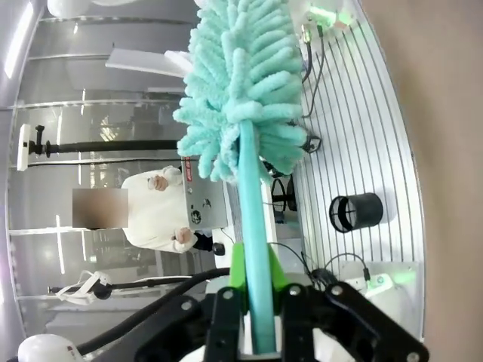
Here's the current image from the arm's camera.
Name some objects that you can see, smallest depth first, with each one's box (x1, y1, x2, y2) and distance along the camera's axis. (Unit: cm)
1. black cylindrical cup: [329, 193, 383, 233]; 55.5 cm
2. silver laptop: [182, 158, 228, 230]; 103.6 cm

